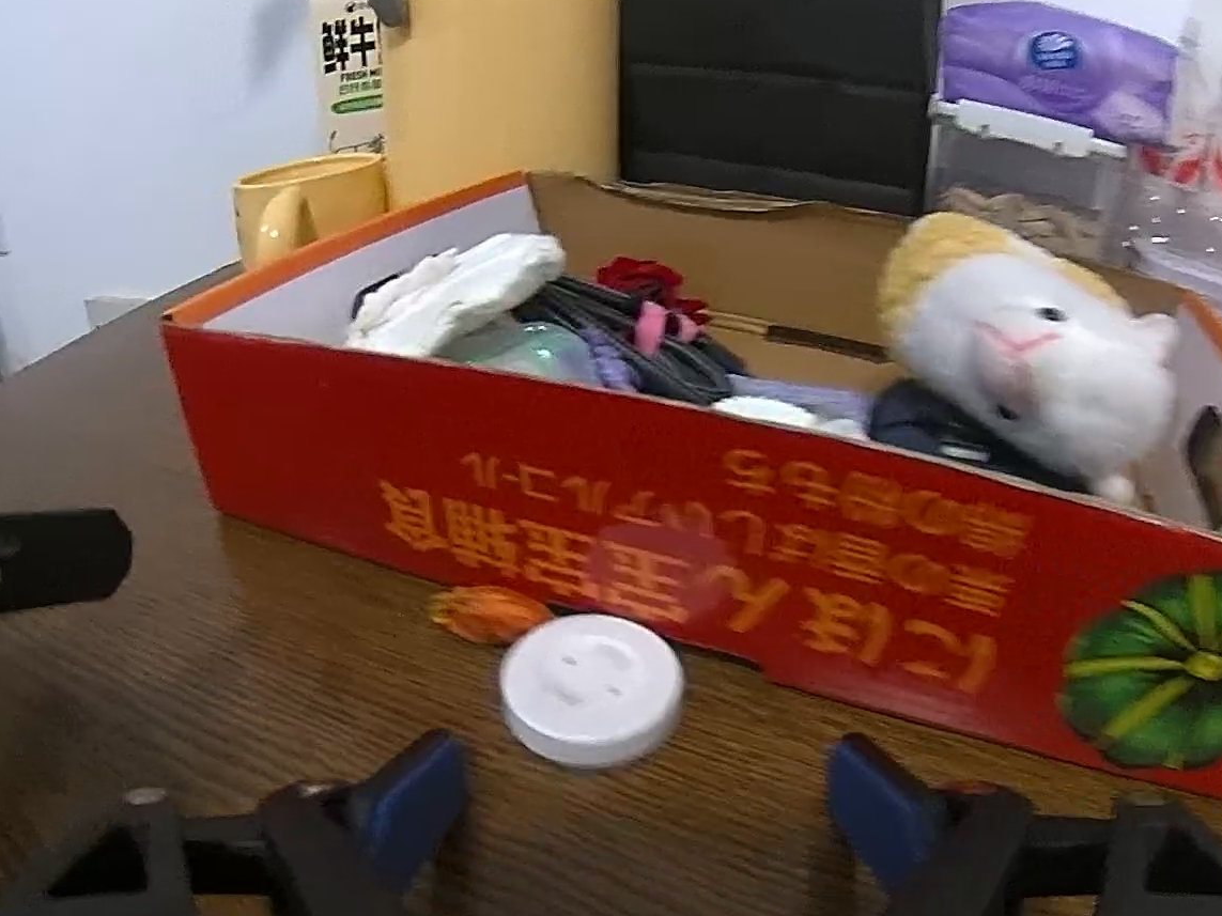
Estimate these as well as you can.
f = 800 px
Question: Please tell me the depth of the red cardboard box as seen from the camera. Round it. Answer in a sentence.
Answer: From the lens, the red cardboard box is about 6 in away.

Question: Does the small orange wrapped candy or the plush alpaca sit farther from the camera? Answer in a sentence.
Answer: Comparing how far the small orange wrapped candy and the plush alpaca are from the camera, the farther is the small orange wrapped candy.

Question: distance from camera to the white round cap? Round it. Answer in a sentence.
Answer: Relative to the camera, the white round cap sits at a depth of 7 in.

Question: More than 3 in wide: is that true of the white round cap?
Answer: no

